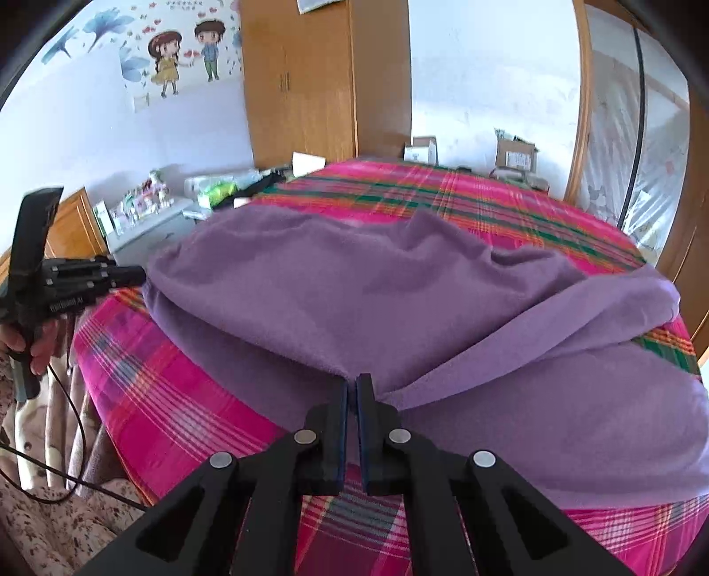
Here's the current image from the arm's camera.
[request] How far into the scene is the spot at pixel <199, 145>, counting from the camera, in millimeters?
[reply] Estimated at 1153 mm.
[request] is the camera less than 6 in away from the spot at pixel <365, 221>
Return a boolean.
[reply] false
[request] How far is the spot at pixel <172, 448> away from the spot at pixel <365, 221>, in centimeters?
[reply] Approximately 31.4 cm.
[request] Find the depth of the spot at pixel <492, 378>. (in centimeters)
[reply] Roughly 14.5 cm.
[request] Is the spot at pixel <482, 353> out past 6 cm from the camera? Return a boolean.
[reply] true
